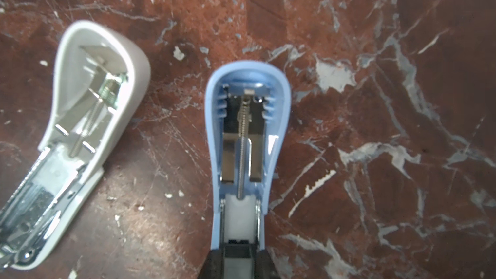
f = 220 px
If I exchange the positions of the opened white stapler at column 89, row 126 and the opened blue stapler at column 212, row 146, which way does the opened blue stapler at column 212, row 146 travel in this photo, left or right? left
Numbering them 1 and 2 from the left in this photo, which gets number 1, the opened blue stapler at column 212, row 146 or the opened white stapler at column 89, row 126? the opened white stapler
